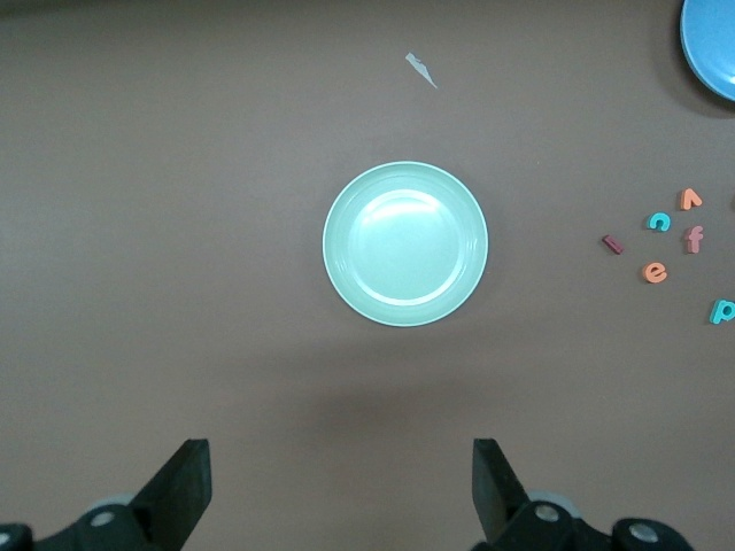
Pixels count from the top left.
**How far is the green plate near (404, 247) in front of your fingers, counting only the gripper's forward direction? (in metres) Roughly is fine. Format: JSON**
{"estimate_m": 0.39}

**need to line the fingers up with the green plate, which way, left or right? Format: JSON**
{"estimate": "right"}

